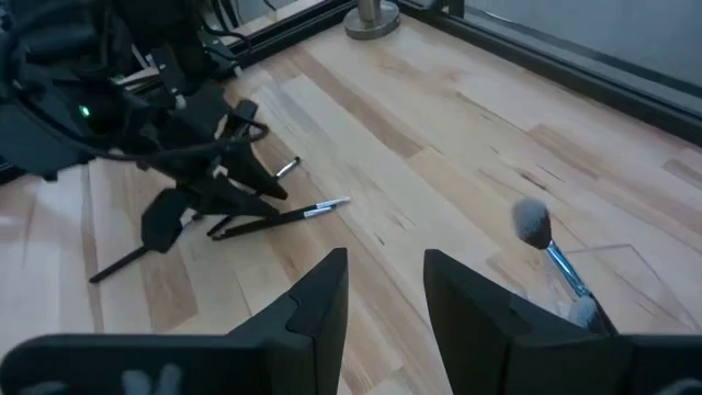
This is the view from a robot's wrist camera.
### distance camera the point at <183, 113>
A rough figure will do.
30 cm

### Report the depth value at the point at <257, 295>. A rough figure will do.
33 cm

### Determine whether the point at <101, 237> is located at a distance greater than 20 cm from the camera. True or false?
true

